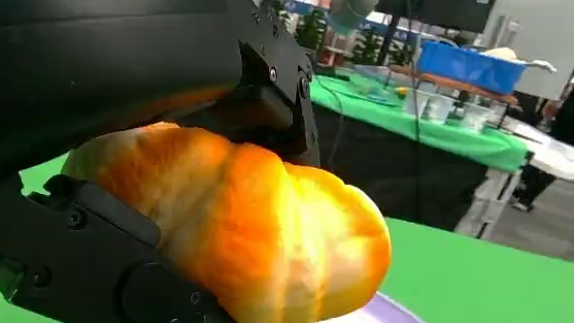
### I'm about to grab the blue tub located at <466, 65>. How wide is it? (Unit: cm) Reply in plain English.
7.5 cm wide.

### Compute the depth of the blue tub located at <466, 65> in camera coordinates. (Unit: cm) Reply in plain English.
I'd say 97.5 cm.

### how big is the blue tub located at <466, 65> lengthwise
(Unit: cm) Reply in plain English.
It comes to about 24.0 cm.

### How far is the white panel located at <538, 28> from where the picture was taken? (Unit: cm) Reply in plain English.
129.6 cm.

